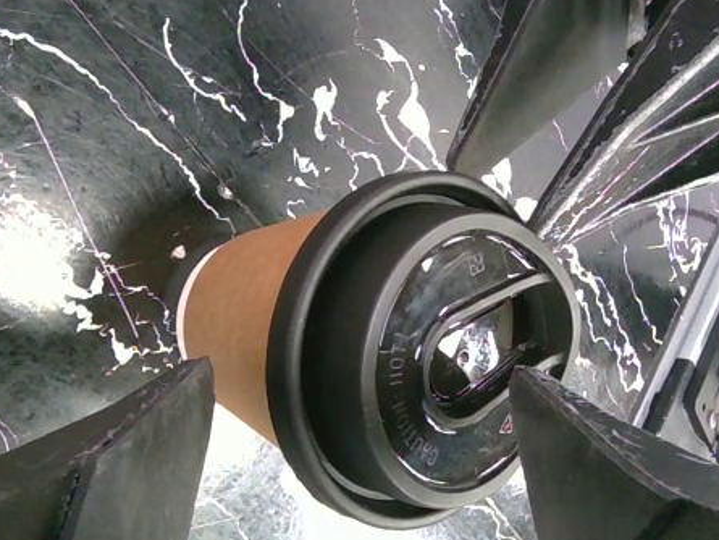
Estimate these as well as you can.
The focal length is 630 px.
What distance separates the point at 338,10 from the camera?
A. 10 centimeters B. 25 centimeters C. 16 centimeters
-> B
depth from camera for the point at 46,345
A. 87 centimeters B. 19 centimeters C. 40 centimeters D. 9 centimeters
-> B
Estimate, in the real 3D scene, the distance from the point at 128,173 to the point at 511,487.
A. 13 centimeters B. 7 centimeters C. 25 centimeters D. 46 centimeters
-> C
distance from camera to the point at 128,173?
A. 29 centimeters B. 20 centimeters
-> B
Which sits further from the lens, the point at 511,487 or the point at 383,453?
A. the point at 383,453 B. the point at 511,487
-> B
